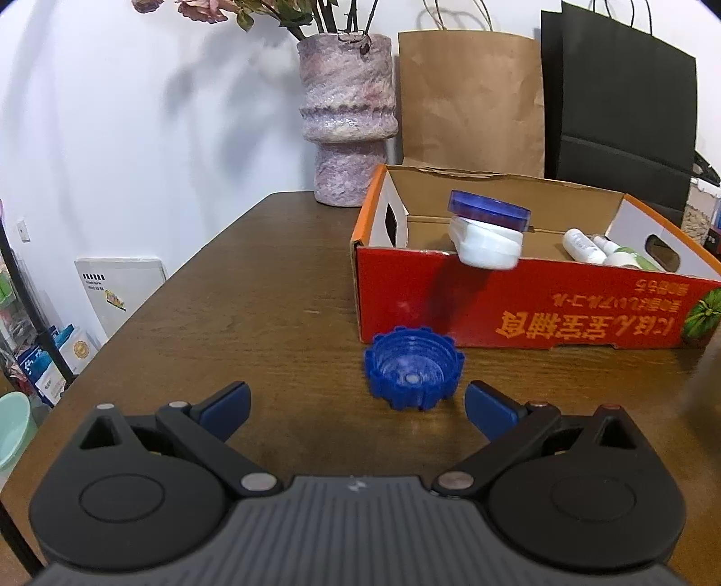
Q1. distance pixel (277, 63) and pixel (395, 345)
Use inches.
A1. approx. 20.0 in

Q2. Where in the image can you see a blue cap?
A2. (413, 374)

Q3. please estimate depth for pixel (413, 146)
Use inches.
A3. approx. 17.3 in

